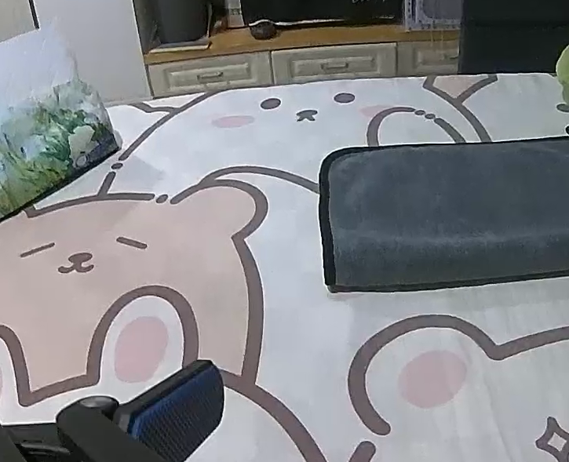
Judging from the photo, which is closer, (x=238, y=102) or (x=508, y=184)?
(x=508, y=184)

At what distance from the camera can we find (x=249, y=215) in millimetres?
523

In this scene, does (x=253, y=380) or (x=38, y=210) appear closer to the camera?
(x=253, y=380)

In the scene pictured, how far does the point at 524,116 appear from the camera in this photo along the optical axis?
60.0 cm

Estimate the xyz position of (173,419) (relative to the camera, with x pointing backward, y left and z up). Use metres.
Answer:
(-0.120, 0.025, -0.040)

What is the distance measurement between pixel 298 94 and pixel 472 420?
1.520ft

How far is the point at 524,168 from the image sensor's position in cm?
51.1

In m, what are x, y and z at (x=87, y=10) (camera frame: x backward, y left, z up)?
(-2.064, 0.792, 0.826)

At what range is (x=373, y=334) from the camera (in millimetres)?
400

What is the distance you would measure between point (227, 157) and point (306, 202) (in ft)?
0.394

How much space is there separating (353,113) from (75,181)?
31.5 centimetres

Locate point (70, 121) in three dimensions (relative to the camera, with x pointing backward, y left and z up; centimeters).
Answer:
(-59.4, 23.4, 11.3)

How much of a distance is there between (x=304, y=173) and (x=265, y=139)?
0.264 ft

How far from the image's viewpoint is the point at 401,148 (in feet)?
1.839

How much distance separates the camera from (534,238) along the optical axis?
0.416m

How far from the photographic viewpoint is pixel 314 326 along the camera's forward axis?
0.413m

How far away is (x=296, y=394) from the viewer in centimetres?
37.1

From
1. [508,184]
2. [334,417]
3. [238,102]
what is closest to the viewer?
[334,417]

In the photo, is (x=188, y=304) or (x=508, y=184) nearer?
(x=188, y=304)

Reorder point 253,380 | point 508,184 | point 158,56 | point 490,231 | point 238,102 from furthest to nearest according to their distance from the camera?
point 158,56 > point 238,102 > point 508,184 > point 490,231 > point 253,380

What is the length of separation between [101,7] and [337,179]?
6.201ft

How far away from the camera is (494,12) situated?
118.9 centimetres

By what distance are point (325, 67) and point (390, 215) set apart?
1.815 metres
